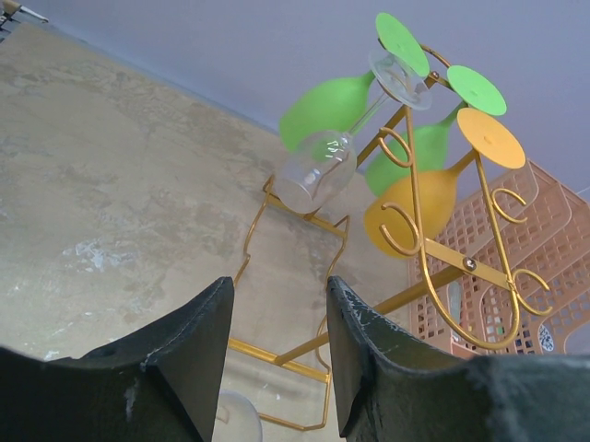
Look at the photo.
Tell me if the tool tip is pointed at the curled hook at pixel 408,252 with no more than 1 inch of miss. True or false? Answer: False.
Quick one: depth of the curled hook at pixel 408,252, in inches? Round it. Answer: The depth is 8 inches.
